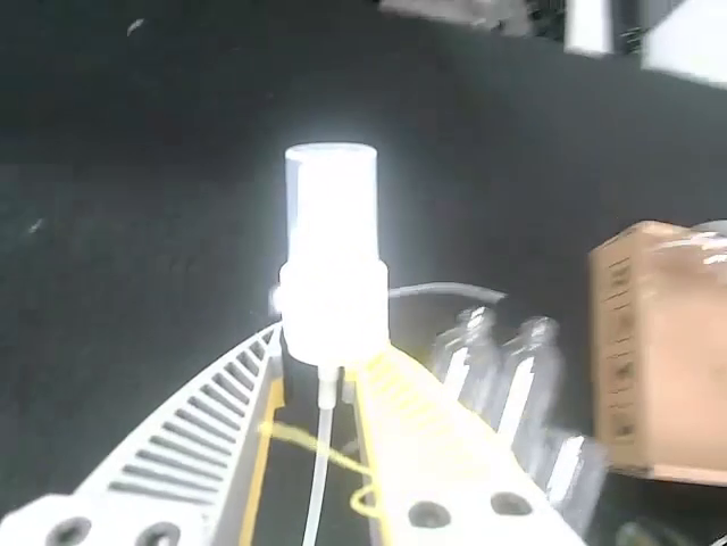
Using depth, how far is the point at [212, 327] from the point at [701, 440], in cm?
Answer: Approximately 33.6 cm.
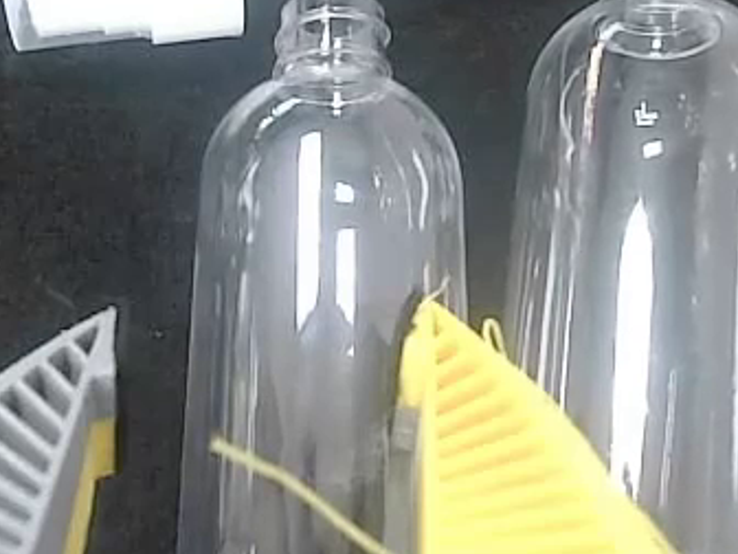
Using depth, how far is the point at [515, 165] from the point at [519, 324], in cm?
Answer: Approximately 4.0 cm.
